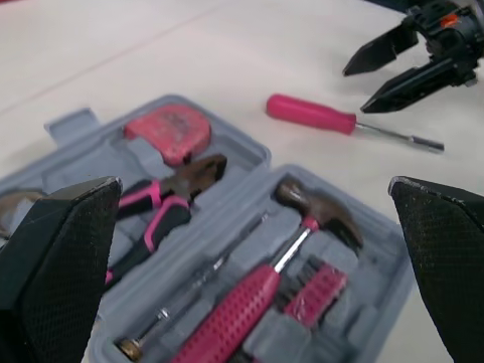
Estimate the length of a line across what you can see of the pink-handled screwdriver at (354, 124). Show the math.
Real span ≈ 17.6 cm
Opposite edges: (267, 103), (444, 147)
Apparent span = √((444 - 267)² + (147 - 103)²) = 182 px
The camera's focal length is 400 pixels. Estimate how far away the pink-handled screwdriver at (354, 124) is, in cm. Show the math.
Distance from the camera = focal length × real span / apparent span = 400 × 17.6 / 182 = 38.7 cm
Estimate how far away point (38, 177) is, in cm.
28.0
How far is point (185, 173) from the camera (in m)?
0.294
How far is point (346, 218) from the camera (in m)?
0.280
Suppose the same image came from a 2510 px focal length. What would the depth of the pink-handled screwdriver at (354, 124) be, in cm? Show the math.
Distance from the camera = focal length × real span / apparent span = 2510 × 17.6 / 182 = 242.7 cm
